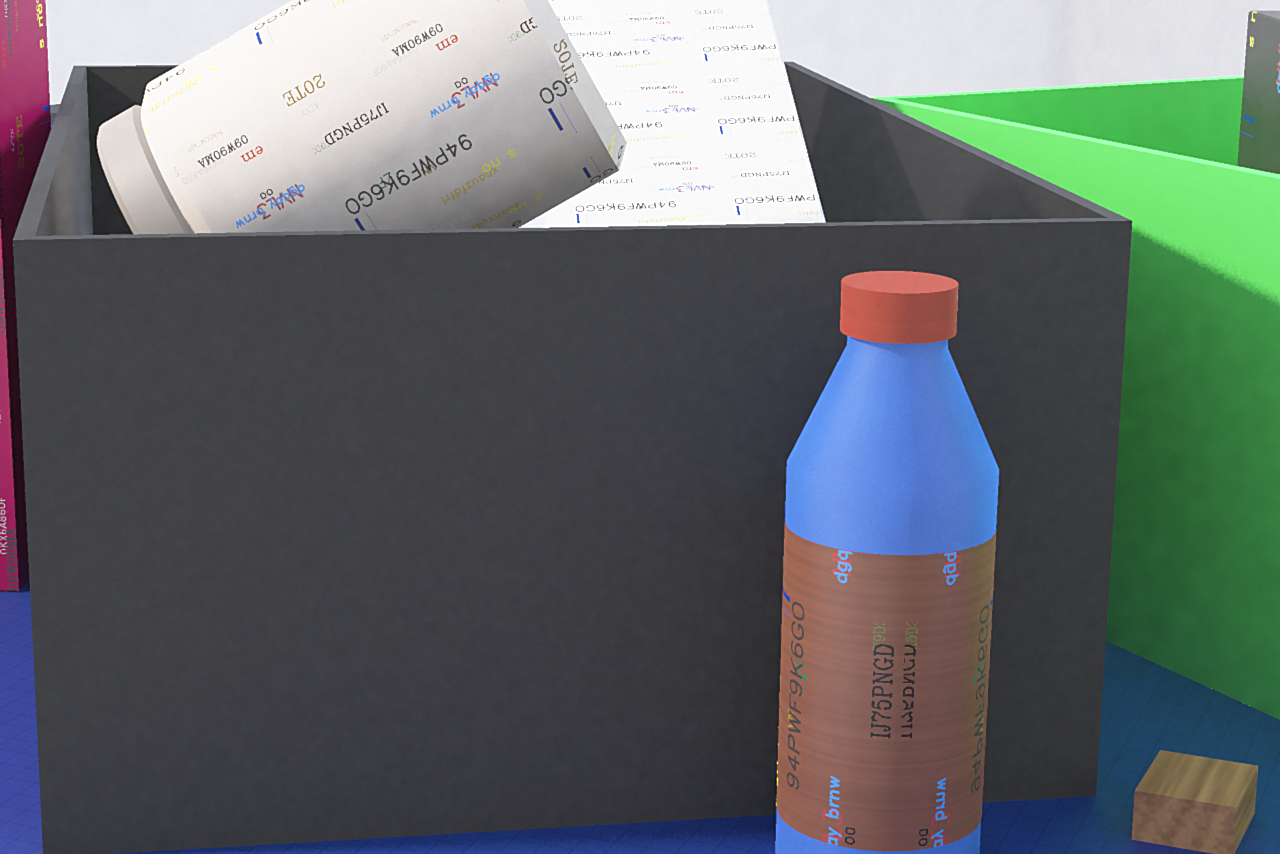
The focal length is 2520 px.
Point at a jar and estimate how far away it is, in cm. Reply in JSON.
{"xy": [366, 123], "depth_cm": 69.0}
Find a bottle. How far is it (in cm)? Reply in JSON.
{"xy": [887, 589], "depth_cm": 64.1}
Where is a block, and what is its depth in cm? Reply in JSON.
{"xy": [1195, 803], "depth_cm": 69.6}
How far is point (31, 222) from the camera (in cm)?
66.6
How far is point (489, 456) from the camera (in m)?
0.678
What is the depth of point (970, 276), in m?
0.689
